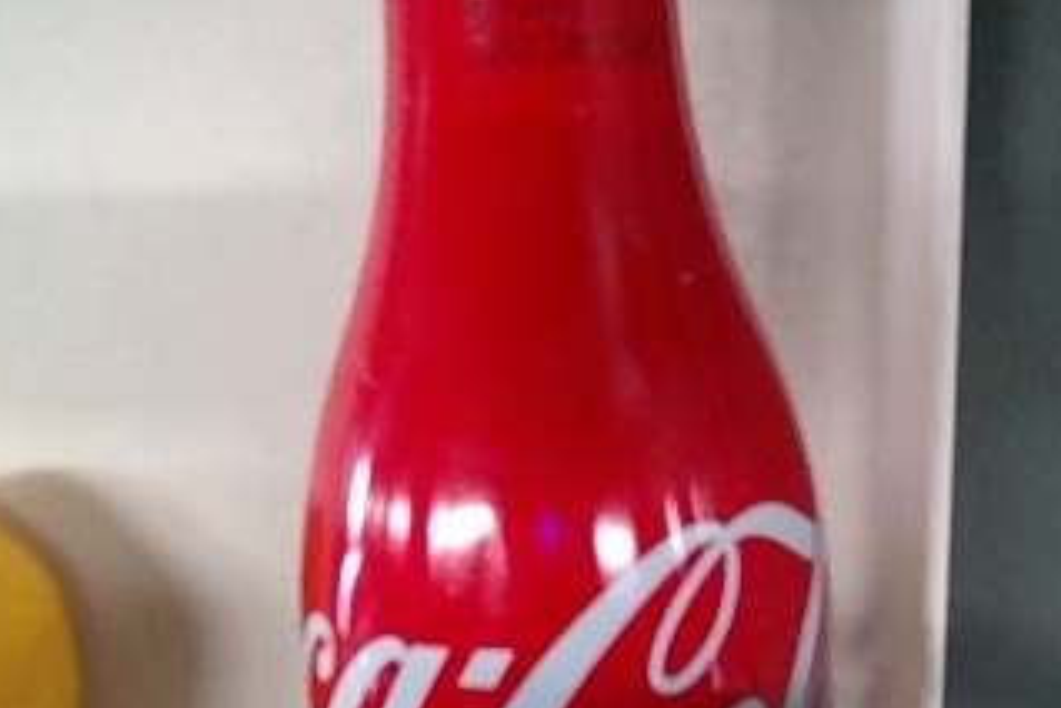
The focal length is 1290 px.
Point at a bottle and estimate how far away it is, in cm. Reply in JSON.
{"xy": [565, 589], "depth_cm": 10.1}
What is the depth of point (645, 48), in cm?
11.0
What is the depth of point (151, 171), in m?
0.181
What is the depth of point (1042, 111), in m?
0.167
